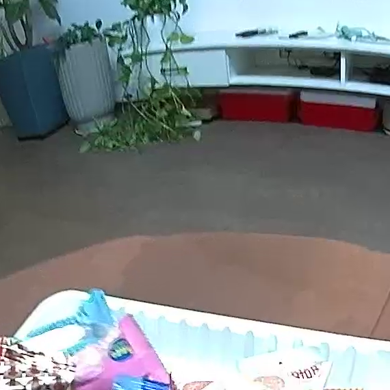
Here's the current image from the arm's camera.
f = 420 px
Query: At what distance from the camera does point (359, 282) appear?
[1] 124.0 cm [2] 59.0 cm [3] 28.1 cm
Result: [3]
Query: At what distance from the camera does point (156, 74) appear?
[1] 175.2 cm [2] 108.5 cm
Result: [1]
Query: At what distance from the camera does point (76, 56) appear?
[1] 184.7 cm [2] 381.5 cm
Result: [1]
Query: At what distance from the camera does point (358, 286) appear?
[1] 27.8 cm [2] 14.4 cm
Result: [1]
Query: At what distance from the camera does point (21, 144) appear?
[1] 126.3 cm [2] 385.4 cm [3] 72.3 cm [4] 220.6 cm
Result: [4]
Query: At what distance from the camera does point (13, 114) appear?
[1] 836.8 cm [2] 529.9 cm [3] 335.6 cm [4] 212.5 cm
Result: [4]
